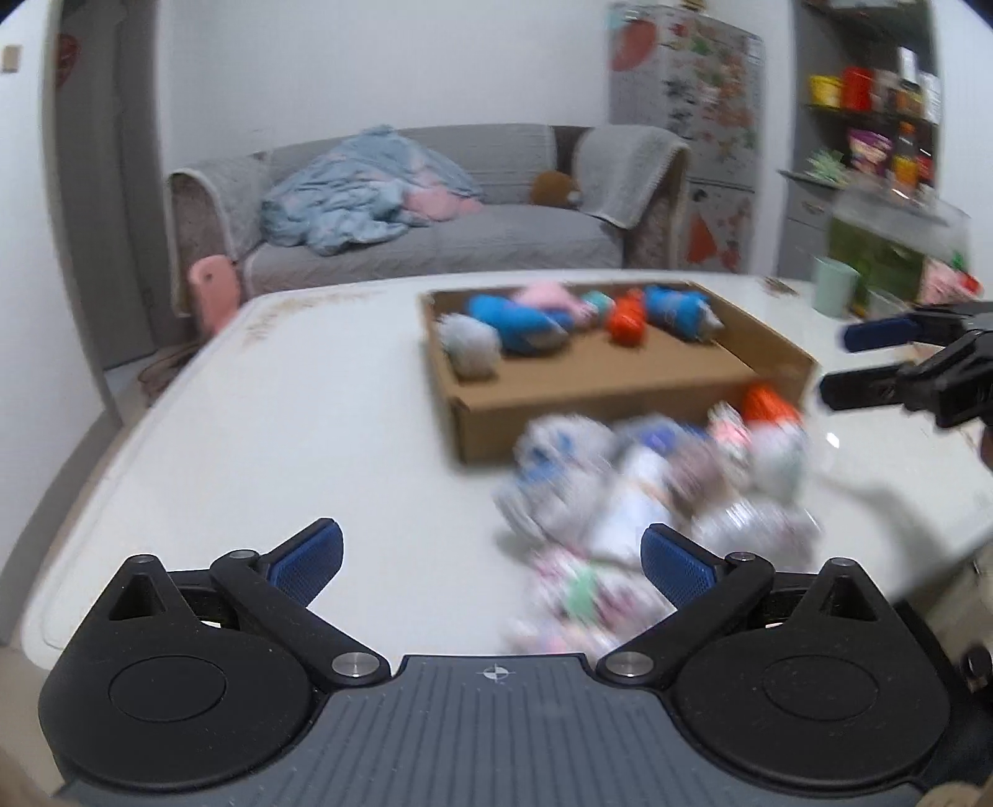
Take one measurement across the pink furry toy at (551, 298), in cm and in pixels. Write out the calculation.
Real size ≈ 8.3 cm
Opposite edges: (525, 288), (597, 317)
Apparent size = √((597 - 525)² + (317 - 288)²) = 78 px
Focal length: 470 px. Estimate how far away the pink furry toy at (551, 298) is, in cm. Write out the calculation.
Distance from the camera = focal length · real size / apparent size = 470 · 8.3 / 78 = 50.0 cm
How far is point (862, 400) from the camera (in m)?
0.17
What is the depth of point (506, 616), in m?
0.22
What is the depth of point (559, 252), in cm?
134.3
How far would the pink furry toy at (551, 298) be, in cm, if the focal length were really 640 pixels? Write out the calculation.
Distance from the camera = focal length · real size / apparent size = 640 · 8.3 / 78 = 68.1 cm
